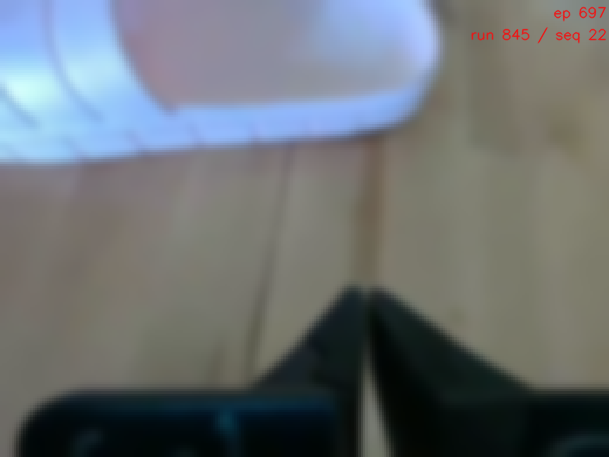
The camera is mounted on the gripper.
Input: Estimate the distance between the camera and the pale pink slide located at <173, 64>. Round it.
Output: 20 cm
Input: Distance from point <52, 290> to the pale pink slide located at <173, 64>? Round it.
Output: 12 cm
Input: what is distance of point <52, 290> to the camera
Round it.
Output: 16 cm
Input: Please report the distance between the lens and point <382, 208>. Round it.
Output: 19 cm
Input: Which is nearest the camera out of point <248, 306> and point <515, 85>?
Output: point <248, 306>
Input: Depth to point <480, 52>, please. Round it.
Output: 24 cm
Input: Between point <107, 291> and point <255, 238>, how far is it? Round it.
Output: 6 cm
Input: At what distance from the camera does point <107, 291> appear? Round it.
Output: 16 cm
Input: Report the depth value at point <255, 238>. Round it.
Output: 18 cm
